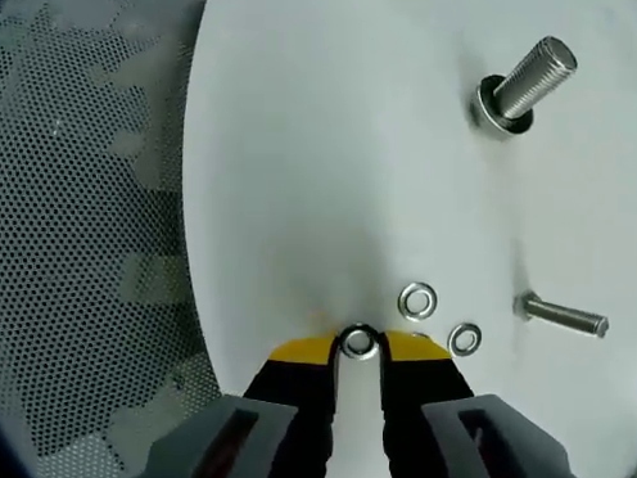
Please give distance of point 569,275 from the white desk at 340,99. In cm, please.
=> Straight line: 17.6 cm.
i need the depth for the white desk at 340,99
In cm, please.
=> I'd say 13.0 cm.
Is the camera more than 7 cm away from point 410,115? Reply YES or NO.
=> YES
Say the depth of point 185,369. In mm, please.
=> Maybe 147 mm.
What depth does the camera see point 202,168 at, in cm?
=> Around 13.7 cm.
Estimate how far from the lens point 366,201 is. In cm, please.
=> It's roughly 12.7 cm from the lens.
